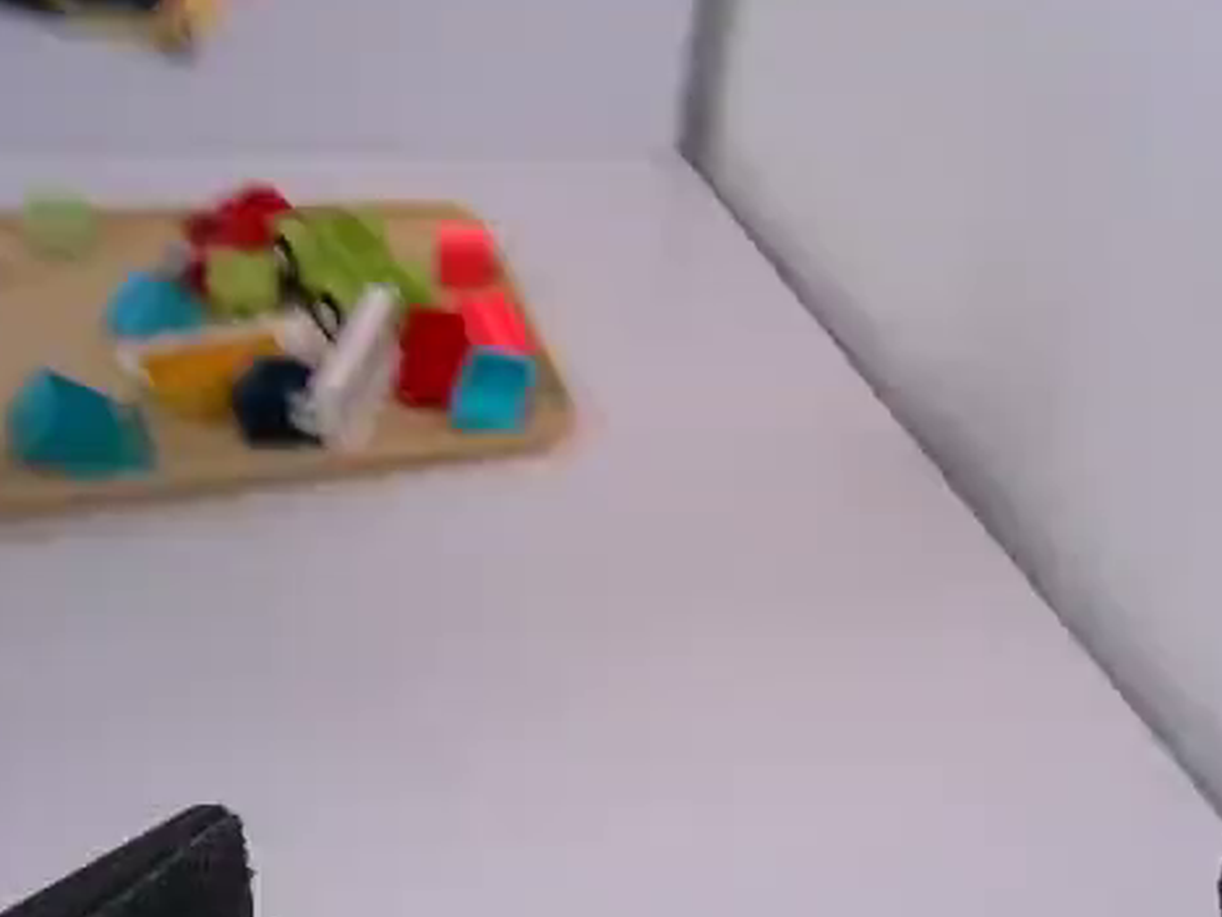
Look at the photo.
the block at (x=69, y=429) width, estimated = 4 centimetres
